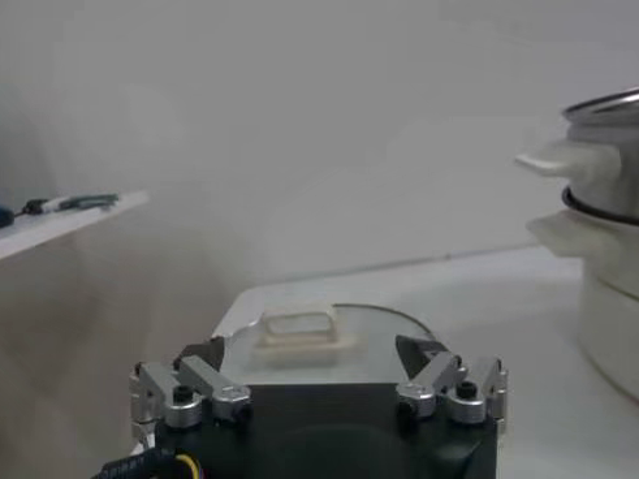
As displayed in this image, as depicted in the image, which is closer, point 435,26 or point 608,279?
point 608,279

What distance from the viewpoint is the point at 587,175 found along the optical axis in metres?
0.298

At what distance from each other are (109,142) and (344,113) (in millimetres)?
403

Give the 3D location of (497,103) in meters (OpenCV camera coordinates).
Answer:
(0.258, -0.198, 0.641)

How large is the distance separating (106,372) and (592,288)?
85.1 cm

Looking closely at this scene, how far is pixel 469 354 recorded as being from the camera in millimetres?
440

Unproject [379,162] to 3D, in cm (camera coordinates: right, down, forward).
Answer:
(9.2, -12.1, 68.1)

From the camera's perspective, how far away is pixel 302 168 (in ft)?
2.280

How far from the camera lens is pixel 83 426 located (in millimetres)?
885

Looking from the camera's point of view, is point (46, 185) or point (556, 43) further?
point (46, 185)

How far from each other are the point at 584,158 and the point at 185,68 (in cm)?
58.4

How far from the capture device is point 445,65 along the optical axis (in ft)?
2.080

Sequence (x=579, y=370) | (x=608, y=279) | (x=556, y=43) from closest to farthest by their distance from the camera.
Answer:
(x=608, y=279), (x=579, y=370), (x=556, y=43)

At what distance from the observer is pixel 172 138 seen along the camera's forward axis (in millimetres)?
702

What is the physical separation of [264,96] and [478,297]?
43.0 cm

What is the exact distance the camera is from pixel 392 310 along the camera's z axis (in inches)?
21.76

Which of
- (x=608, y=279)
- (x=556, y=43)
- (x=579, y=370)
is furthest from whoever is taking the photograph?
(x=556, y=43)

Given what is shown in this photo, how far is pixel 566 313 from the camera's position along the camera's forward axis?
482mm

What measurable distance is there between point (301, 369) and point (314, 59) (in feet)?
1.491

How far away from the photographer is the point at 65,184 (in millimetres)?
743

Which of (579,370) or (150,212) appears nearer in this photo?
(579,370)

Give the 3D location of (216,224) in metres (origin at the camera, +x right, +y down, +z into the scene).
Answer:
(-0.180, -0.026, 0.734)

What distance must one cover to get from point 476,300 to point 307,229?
29.1 centimetres
